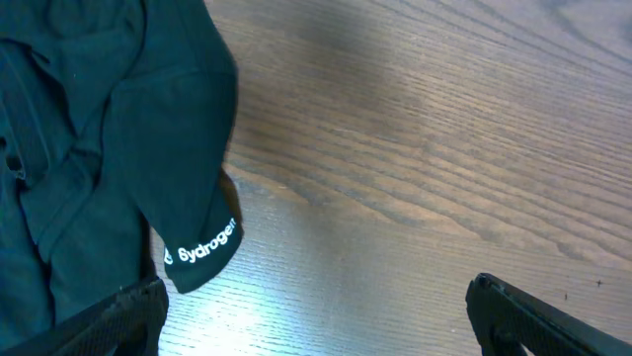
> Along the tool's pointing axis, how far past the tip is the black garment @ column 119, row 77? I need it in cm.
18.1
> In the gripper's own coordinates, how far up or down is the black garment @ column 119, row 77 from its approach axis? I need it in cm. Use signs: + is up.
3.4
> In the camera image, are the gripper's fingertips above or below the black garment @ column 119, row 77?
Below
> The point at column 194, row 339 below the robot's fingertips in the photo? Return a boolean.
True
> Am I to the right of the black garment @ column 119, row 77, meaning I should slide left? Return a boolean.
True
